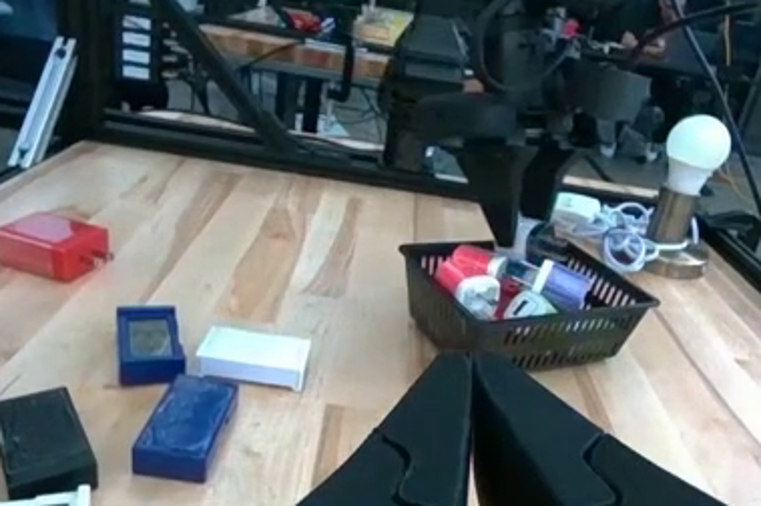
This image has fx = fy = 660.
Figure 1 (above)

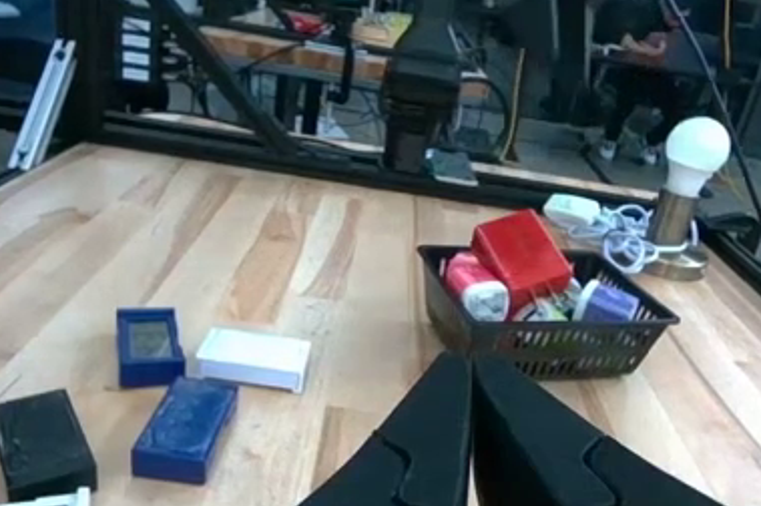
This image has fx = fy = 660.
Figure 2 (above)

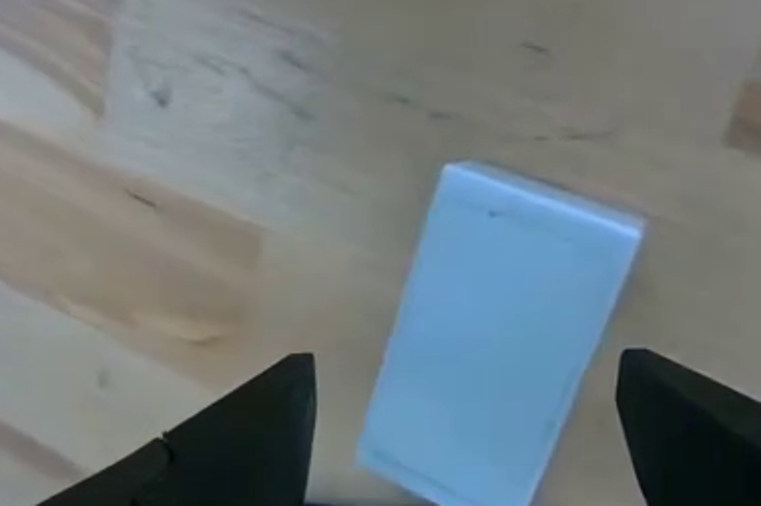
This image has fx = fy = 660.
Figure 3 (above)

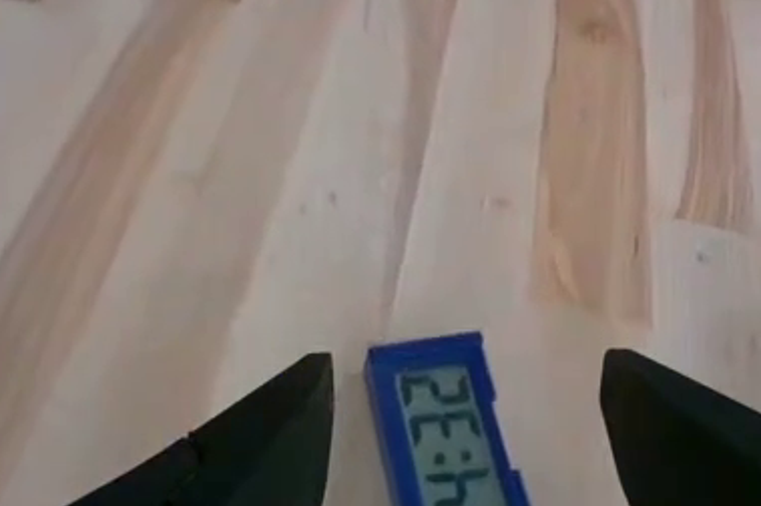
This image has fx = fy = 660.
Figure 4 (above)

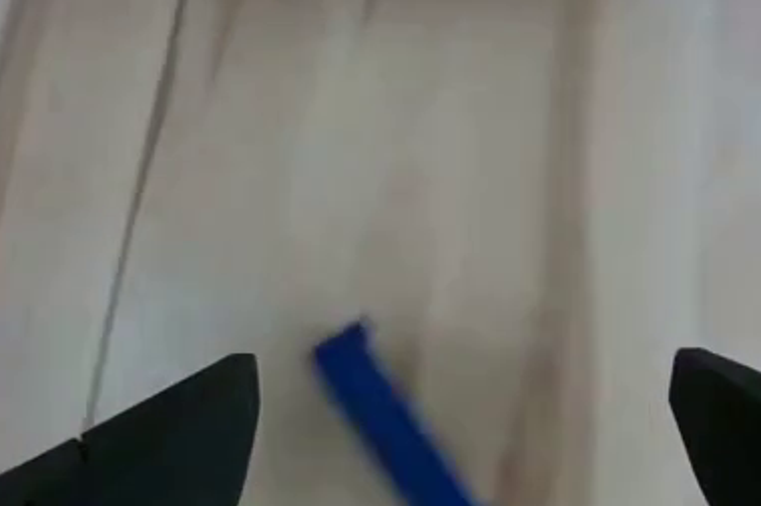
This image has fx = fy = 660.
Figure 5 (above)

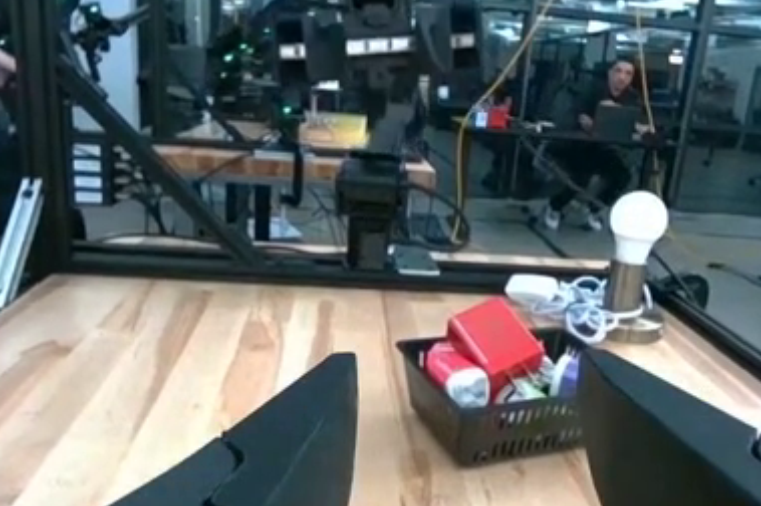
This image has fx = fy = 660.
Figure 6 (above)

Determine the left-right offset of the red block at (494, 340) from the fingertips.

40 mm right

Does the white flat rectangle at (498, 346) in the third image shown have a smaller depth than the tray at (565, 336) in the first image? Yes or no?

yes

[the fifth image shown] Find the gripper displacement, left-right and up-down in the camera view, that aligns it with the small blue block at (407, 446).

15 mm left; 46 mm down

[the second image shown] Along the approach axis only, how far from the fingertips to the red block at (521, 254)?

about 308 mm

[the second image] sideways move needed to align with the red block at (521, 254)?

53 mm right

